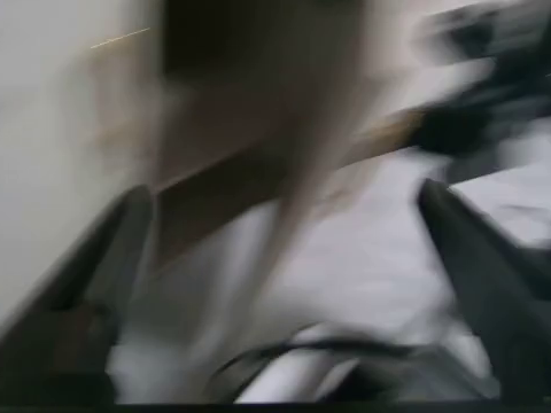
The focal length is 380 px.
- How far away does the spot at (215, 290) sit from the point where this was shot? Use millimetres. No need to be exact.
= 892
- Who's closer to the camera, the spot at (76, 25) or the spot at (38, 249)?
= spot at (76, 25)
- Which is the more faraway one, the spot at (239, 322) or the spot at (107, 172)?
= spot at (239, 322)
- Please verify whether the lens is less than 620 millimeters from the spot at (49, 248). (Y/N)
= Y
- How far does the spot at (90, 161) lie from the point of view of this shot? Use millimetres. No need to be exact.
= 376
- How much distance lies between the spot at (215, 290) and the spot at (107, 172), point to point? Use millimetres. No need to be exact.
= 540
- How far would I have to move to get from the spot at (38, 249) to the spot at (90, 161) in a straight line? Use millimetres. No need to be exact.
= 130
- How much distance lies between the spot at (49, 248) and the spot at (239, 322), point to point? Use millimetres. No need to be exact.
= 551
